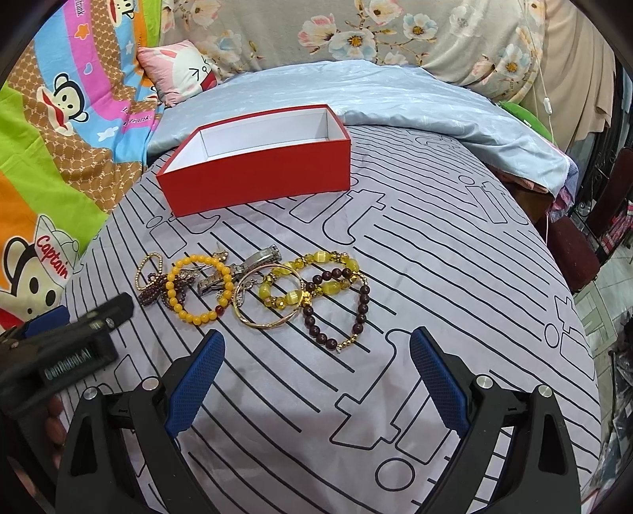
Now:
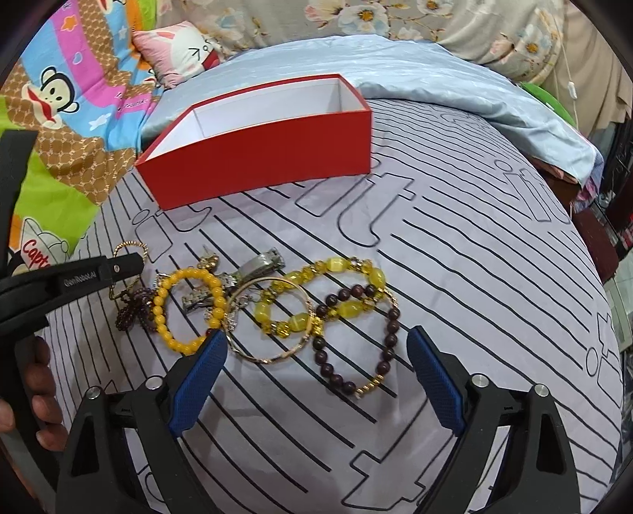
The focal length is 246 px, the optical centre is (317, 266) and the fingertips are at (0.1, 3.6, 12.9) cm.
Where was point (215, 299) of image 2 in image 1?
[226, 283]
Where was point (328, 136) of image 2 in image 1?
[316, 160]
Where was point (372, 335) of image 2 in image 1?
[348, 306]
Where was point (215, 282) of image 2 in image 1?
[226, 270]
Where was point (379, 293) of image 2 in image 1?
[353, 275]
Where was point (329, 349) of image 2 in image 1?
[315, 316]
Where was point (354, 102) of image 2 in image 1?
[338, 131]
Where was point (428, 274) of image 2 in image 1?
[393, 264]
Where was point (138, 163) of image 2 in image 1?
[154, 176]
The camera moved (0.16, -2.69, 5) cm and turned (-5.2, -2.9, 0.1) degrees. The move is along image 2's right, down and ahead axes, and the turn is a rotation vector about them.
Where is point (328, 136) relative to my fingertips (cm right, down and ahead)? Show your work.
Match in image 1: (316, 160)
Lens distortion: too large to triangulate
Depth by eye ~ 18.5 cm
Right of the camera ~ 0.9 cm
Down from the camera ~ -10.9 cm
Offset = (right, down, depth) - fingertips = (0.9, -10.9, 18.5) - (0.1, 3.6, 12.9) = (0.8, -14.5, 5.6) cm
Would closing now pinch that exact spot? no
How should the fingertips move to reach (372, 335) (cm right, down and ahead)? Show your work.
Match in image 1: (348, 306)
Lens distortion: small
Without the rotation = (348, 306) rotated by (5.2, 2.9, -0.1) degrees = (360, 284)
Parallax in y = 284 - 335 = -51 px
Pixels from centre = 284 - 266 = 18 px
Depth = (focal length * move down - pixels from centre * move ahead) / parallax = (246 * (-2.69) - 18 * 5) / (-51) = (-661.74 - 90) / (-51) = -751.74 / (-51) = 14.7 cm
Right of the camera ~ 3.4 cm
Down from the camera ~ 4.3 cm
Offset = (right, down, depth) - fingertips = (3.4, 4.3, 14.7) - (0.1, 3.6, 12.9) = (3.3, 0.7, 1.8) cm
Would closing now pinch that exact spot? no
